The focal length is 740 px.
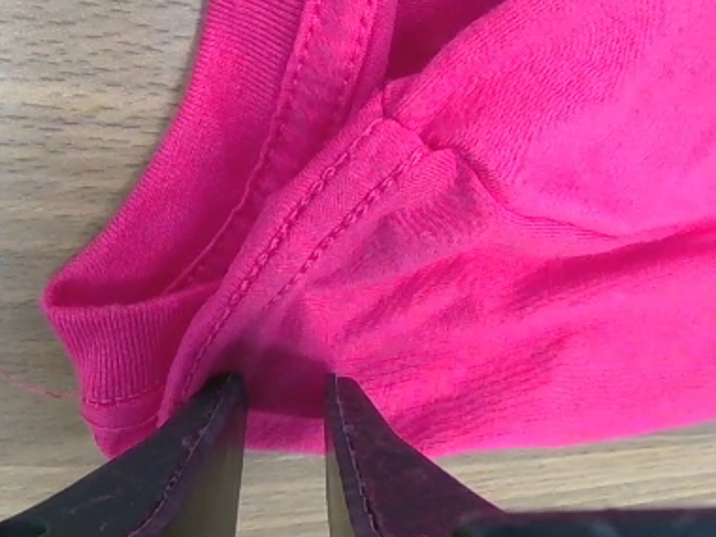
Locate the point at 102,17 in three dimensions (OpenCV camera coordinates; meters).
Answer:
(-0.040, -0.039, 0.113)

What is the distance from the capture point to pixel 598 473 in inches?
7.89

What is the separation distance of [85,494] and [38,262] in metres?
0.056

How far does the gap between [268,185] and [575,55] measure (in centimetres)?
5.5

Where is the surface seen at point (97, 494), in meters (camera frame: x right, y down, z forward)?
(-0.030, 0.026, 0.082)

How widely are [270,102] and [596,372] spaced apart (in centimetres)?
9.7

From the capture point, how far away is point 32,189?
0.120 metres

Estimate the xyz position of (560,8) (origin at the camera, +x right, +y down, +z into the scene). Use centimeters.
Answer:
(3.2, -4.1, 12.2)

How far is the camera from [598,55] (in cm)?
12.6

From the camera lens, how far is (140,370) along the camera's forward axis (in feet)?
0.431

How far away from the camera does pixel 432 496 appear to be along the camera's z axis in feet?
0.274

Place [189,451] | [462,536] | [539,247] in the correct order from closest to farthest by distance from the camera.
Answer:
[462,536], [189,451], [539,247]

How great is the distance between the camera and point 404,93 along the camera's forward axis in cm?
12.2

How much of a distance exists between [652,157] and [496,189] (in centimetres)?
3.4

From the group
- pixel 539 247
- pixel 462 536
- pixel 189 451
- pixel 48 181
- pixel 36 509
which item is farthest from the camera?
pixel 539 247

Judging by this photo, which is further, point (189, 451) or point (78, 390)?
point (78, 390)

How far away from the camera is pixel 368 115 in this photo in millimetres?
122

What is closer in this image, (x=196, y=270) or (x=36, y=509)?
(x=36, y=509)

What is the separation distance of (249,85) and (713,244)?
0.108m

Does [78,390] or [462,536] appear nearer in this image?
[462,536]

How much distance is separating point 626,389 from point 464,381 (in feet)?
0.141

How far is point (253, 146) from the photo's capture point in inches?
4.96

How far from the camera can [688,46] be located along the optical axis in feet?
0.443
